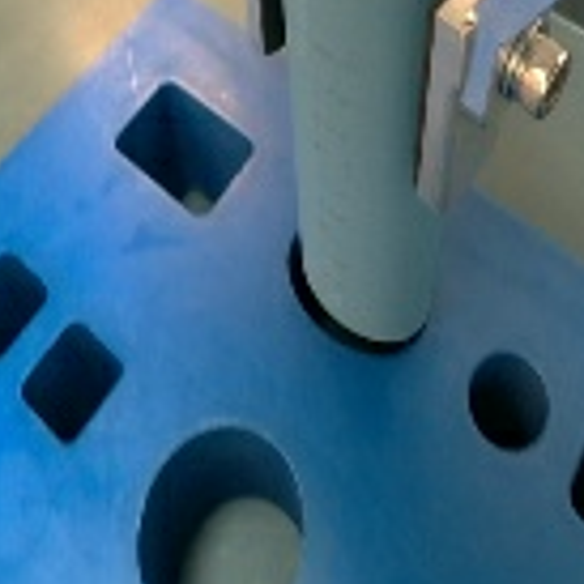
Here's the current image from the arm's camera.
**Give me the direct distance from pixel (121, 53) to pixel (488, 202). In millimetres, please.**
About 139 mm.

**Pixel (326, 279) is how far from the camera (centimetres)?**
About 16.8 cm.

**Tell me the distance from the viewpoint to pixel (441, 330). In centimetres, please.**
About 19.5 cm.

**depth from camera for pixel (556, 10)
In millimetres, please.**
About 308 mm.

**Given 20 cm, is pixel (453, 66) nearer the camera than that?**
Yes.

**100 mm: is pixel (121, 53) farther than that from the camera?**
Yes.

